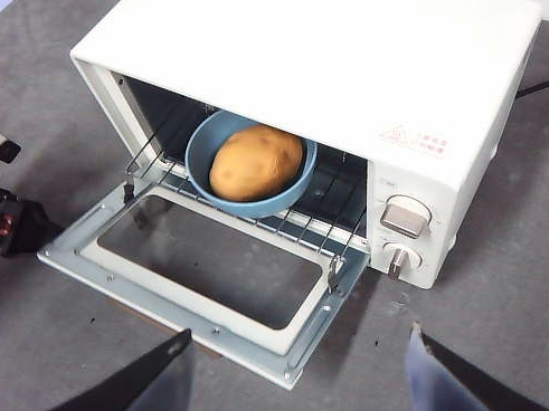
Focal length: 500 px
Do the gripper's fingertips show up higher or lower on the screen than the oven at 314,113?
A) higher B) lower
B
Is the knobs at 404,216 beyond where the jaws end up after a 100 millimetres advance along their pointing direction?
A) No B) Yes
B
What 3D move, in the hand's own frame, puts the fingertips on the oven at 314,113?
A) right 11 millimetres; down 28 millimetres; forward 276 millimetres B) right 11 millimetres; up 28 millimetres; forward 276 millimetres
B
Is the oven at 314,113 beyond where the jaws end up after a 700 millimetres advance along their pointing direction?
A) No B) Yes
A
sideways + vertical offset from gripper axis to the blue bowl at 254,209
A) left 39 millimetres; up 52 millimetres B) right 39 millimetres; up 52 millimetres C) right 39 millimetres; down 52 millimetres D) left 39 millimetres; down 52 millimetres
D
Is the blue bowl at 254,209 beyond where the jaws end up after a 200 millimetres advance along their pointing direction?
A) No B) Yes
B
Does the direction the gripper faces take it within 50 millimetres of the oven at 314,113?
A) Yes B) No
A
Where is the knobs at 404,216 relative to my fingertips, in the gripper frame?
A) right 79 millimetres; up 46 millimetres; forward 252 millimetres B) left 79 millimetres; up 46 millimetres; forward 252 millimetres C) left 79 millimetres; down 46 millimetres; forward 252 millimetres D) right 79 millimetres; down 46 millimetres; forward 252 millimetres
D
